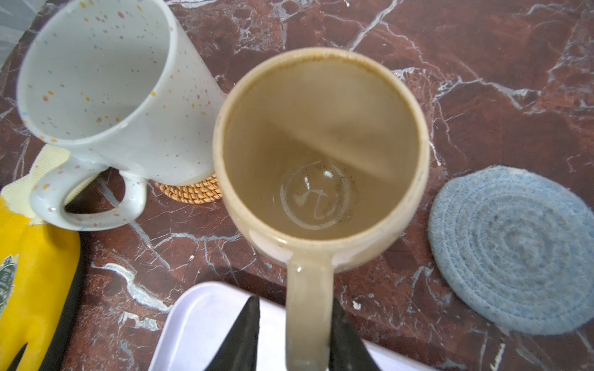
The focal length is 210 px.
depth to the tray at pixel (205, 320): 164 mm.
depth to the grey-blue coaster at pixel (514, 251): 146 mm.
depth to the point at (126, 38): 138 mm.
